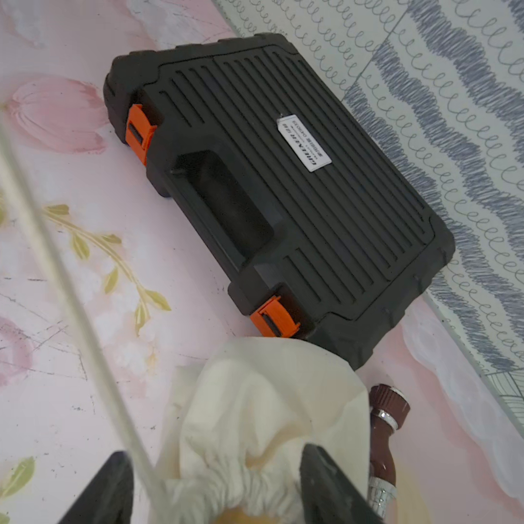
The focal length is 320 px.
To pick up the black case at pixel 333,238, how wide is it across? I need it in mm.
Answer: 353 millimetres
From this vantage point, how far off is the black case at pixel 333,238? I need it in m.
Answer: 0.322 metres
